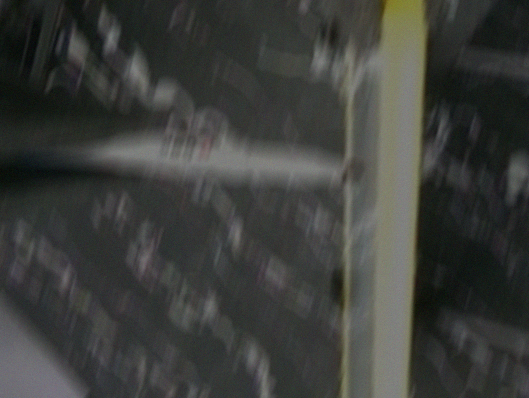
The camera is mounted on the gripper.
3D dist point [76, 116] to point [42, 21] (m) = 0.39
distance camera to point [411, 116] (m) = 0.12
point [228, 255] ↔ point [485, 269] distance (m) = 0.20
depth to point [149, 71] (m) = 0.55
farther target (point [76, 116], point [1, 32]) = point [1, 32]
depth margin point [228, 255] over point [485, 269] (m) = 0.14
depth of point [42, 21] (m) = 0.60
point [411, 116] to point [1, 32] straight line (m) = 0.55
